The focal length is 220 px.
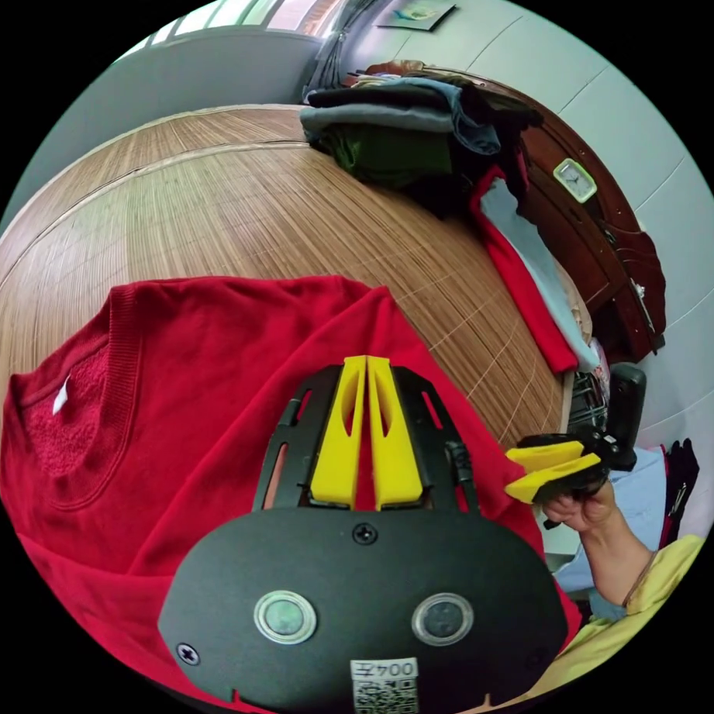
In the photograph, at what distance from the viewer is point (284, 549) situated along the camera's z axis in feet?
0.131

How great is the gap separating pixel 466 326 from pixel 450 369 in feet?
0.297

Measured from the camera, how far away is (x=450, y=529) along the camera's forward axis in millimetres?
43

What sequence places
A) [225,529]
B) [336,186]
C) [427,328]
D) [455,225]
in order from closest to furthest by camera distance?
[225,529] < [427,328] < [336,186] < [455,225]

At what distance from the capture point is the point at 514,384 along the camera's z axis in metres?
0.278

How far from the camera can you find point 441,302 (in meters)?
0.287

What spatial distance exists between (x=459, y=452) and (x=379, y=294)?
0.582 ft

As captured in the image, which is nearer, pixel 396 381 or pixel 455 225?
pixel 396 381

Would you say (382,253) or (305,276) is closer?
(305,276)

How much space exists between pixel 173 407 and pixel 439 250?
1.425 feet

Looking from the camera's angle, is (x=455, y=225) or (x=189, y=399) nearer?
(x=189, y=399)

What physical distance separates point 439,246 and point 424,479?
41.8 cm

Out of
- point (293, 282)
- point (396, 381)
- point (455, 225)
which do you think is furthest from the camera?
point (455, 225)

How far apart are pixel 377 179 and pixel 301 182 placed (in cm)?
18.1

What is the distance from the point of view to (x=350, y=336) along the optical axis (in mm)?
182

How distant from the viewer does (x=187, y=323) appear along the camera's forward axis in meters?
0.140

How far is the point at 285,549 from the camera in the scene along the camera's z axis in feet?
0.131

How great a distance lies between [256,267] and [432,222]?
0.405 metres

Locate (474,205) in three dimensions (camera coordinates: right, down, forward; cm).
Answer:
(32.9, -43.5, 48.4)

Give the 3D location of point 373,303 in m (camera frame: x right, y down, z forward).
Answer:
(0.015, -0.052, 0.207)

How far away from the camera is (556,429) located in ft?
0.924

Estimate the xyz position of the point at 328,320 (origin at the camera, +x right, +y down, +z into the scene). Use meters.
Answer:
(-0.025, -0.031, 0.185)

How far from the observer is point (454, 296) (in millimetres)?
307
